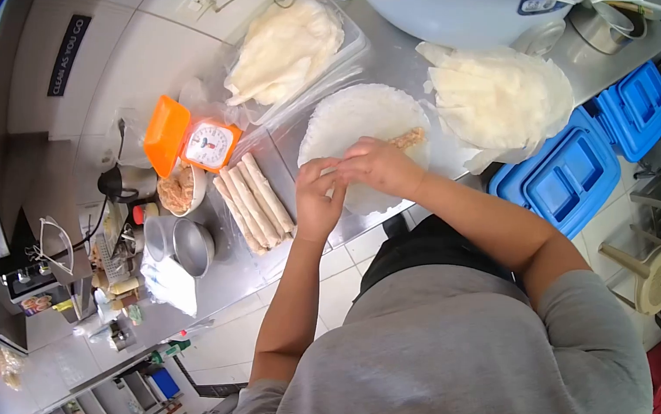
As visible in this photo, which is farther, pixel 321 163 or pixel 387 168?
pixel 321 163

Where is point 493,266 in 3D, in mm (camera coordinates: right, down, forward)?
(224, 80, 311)

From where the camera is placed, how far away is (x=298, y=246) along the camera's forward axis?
1.349 ft

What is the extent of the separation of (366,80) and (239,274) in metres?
0.555

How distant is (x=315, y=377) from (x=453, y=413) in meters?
0.123

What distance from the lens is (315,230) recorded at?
1.322ft

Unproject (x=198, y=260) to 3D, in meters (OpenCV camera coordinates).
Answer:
(-0.349, 0.137, 0.632)

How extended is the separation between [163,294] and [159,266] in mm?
117

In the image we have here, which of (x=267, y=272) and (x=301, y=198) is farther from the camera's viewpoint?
(x=267, y=272)

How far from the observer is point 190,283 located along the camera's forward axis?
2.510 feet

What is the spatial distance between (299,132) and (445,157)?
11.59 inches

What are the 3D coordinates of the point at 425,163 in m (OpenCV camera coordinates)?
(0.167, -0.079, 0.449)

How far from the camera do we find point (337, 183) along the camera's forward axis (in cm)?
41.9

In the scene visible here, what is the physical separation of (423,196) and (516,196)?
1.438 feet

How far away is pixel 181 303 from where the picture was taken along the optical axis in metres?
0.809

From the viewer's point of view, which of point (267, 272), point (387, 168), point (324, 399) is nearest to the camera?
point (324, 399)

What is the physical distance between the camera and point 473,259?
1.068 ft

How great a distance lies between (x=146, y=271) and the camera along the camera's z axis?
824 mm

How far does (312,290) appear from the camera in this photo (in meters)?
0.412

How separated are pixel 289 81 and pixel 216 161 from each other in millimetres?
274

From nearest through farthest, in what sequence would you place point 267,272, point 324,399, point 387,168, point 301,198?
1. point 324,399
2. point 387,168
3. point 301,198
4. point 267,272

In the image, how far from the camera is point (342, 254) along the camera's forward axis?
4.856ft
